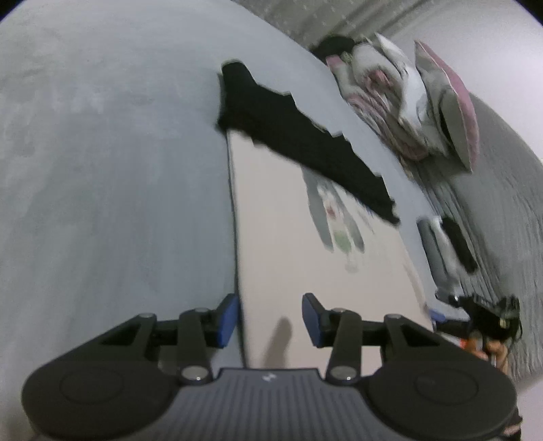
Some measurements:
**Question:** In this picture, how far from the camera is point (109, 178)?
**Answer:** roughly 13.8 cm

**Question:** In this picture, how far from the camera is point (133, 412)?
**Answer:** roughly 4.0 cm

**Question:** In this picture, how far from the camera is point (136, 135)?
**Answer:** roughly 16.7 cm

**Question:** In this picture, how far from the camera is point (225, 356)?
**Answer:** roughly 13.9 cm

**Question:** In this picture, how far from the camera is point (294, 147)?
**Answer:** roughly 30.2 cm

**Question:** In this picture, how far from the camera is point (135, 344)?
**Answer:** roughly 6.9 cm

